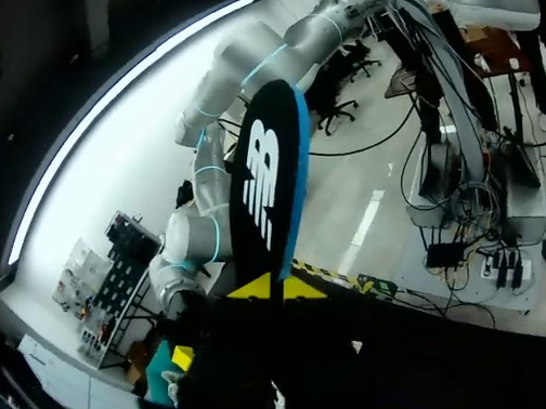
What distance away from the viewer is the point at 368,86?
2954mm

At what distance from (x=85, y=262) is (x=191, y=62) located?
336.4 cm

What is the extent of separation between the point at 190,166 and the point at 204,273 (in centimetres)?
157.8

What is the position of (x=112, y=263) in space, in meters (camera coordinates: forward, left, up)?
(2.332, 2.061, -0.785)

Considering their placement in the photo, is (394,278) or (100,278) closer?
(394,278)

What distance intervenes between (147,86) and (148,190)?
1600 millimetres

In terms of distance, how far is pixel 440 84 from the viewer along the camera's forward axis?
48.2 cm

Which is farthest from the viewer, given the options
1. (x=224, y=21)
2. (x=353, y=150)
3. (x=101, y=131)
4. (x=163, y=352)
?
(x=224, y=21)

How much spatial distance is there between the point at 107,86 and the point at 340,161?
3104mm

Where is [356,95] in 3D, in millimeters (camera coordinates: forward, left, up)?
(3026, -1280, 1645)

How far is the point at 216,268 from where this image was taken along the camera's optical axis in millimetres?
2989

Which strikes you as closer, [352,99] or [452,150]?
[452,150]

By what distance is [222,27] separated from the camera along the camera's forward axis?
3.15 metres

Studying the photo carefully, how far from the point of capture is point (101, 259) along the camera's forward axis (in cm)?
225.7

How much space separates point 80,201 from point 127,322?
209.7cm

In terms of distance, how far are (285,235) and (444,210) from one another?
107.8 cm

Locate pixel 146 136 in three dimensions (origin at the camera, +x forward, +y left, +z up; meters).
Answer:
(2.815, 1.816, 0.950)

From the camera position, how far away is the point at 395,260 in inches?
45.69

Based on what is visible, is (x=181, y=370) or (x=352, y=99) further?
(x=352, y=99)

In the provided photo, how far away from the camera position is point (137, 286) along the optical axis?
97.14 inches

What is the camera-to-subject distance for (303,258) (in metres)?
1.81

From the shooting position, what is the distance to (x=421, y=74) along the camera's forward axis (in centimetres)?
81.3

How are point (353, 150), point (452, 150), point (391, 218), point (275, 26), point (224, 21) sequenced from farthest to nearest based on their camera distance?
point (275, 26) > point (224, 21) > point (353, 150) > point (391, 218) > point (452, 150)
